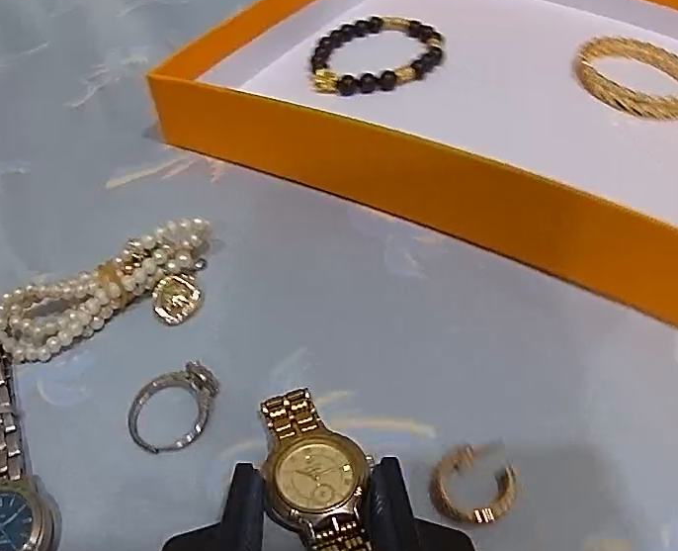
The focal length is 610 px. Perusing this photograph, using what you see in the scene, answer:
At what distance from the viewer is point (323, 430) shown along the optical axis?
12.9 cm

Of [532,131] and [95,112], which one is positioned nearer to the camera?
[532,131]

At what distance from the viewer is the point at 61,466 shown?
13.2 cm

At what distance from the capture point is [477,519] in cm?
11.8

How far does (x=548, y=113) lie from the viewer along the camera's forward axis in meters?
0.224

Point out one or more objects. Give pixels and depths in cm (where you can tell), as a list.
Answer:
- ring [173, 412]
- orange box [455, 199]: 16.7 cm
- gold watch [316, 473]: 12.1 cm

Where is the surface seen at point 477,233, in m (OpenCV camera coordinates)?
(0.039, -0.012, 0.171)

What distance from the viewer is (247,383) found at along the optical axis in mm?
147

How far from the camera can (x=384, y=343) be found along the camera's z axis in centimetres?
15.3

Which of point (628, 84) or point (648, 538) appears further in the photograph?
point (628, 84)

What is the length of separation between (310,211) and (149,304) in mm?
57

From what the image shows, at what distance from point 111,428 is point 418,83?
0.587ft

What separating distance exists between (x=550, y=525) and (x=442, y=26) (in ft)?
0.779

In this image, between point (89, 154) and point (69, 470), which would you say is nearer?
point (69, 470)

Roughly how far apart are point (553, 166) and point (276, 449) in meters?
0.137

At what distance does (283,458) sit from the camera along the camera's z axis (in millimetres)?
123

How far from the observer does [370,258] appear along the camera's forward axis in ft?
0.573

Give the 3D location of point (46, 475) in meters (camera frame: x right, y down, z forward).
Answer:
(-0.071, 0.047, 0.131)
